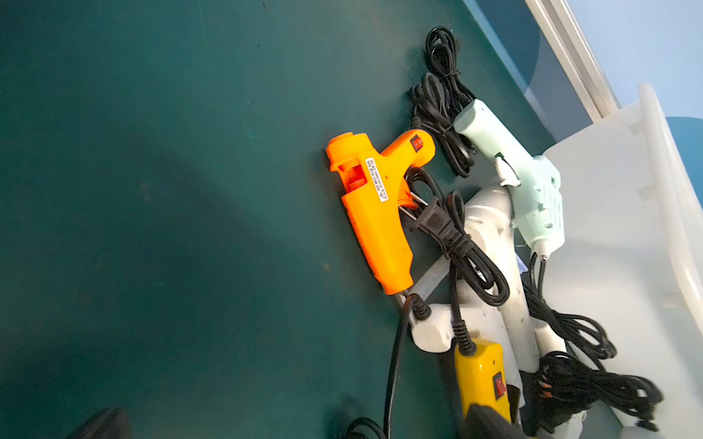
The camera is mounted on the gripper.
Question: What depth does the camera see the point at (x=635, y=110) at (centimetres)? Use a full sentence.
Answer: The point at (x=635, y=110) is at a depth of 40.9 centimetres.

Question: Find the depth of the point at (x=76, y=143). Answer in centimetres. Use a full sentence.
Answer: The camera sees the point at (x=76, y=143) at a depth of 11.9 centimetres.

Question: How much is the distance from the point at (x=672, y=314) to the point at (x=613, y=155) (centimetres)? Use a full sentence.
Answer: The point at (x=672, y=314) and the point at (x=613, y=155) sit about 14.7 centimetres from each other.

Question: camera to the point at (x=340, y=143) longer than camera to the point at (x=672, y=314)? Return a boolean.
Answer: False

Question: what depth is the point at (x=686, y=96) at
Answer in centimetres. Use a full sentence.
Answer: The distance between the lens and the point at (x=686, y=96) is 52.6 centimetres.

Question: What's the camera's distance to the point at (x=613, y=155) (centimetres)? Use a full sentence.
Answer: The point at (x=613, y=155) is at a depth of 39.3 centimetres.

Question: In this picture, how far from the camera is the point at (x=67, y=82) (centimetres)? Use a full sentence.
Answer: In this image, the depth of the point at (x=67, y=82) is roughly 12.1 centimetres.

